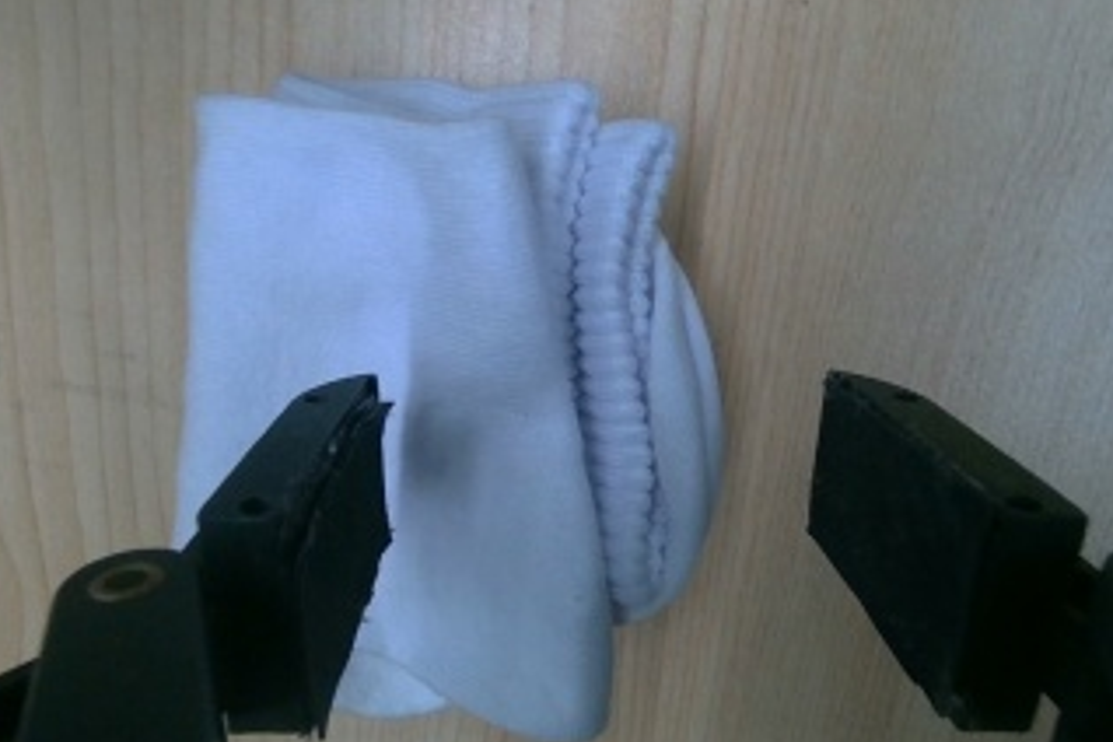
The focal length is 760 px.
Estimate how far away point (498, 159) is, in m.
0.099
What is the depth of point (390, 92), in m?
0.112
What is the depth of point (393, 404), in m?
0.107
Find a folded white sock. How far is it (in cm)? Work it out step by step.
Pixel: (460, 404)
Endpoints: (186, 393), (717, 419)
Apparent size = √((717 − 186)² + (419 − 393)²) = 532 px
True size ≈ 8.1 cm
Distance = focal length × true size ÷ apparent size = 760 × 8.1 ÷ 532 = 11.6 cm
